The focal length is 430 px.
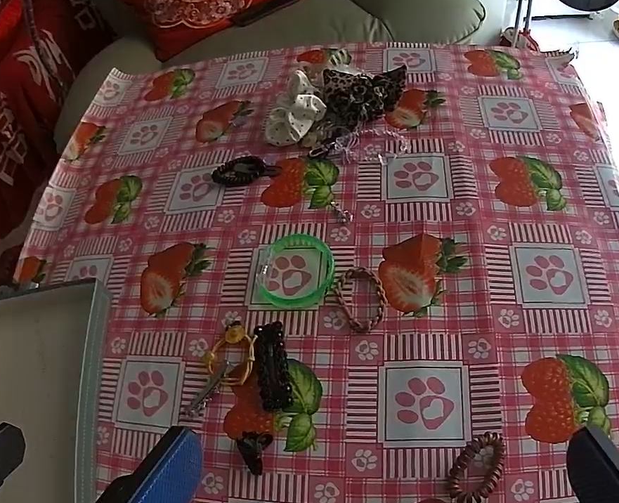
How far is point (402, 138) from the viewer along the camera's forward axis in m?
0.490

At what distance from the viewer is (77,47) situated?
1.292 meters

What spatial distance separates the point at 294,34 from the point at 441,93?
459mm

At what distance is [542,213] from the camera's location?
407mm

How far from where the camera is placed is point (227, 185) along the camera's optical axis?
0.497m

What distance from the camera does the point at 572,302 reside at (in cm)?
34.7

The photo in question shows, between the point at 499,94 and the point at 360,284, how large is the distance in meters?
0.344

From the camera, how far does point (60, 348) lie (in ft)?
1.373

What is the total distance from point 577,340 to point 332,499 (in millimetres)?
255

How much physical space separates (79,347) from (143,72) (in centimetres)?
75.3

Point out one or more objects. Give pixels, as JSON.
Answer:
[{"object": "brown bead bracelet", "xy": [477, 466]}]

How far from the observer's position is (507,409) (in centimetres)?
30.8

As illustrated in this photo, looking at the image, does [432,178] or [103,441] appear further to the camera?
[432,178]

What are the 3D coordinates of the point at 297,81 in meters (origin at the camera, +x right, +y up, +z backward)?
(-0.021, 0.211, -0.509)

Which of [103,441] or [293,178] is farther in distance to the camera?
[293,178]

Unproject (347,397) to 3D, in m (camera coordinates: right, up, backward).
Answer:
(0.030, -0.120, -0.342)

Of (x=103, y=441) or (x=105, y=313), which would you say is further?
(x=105, y=313)

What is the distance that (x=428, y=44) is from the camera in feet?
1.996
